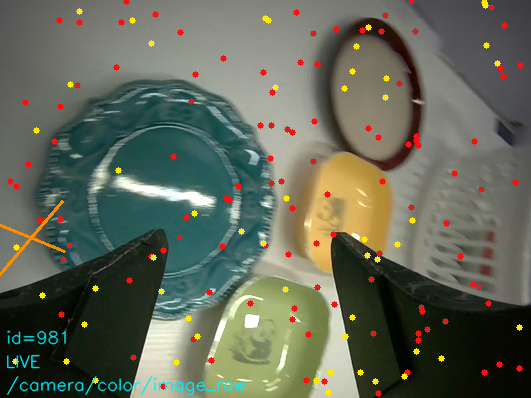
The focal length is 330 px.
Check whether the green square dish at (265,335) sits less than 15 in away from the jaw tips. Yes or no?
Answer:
yes
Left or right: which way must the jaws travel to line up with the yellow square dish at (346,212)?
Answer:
right
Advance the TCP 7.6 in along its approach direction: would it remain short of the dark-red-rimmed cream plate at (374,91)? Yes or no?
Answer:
yes
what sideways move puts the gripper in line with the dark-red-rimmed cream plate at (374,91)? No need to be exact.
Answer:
7 in to the right
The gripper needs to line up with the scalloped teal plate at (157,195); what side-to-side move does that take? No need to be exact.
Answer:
3 in to the left
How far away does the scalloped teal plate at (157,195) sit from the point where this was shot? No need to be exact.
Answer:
approx. 11 in
